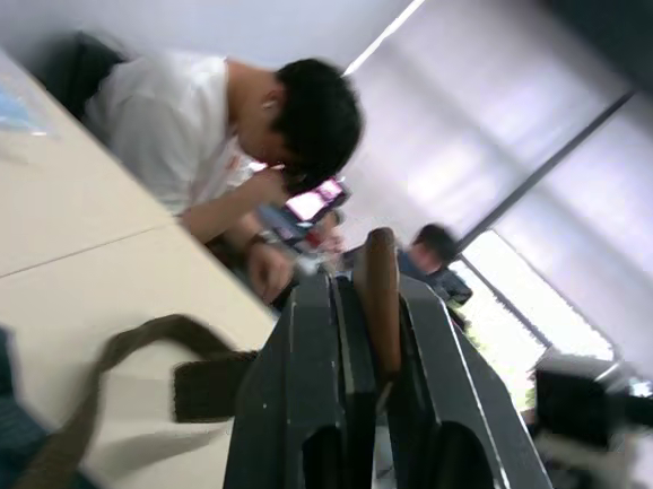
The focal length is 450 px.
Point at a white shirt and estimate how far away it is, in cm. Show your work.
Position in the image: (158, 112)
Opposite edges: (149, 56), (180, 214)
Apparent span = √((180 − 149)² + (214 − 56)²) = 161 px
Real span ≈ 28.4 cm
Distance from the camera = focal length × real span / apparent span = 450 × 28.4 / 161 = 79.4 cm
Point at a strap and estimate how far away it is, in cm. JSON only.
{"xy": [72, 441], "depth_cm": 24.6}
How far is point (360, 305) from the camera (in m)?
0.07
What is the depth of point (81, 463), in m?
0.24
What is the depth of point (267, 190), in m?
0.88
